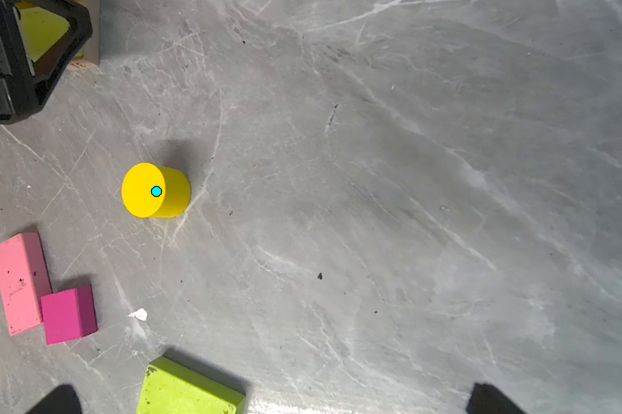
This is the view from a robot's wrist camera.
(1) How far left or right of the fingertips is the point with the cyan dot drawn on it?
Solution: Roughly 6.5 cm to the left for the point with the cyan dot drawn on it.
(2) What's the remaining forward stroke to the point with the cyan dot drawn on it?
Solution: The point with the cyan dot drawn on it: 13.9 cm.
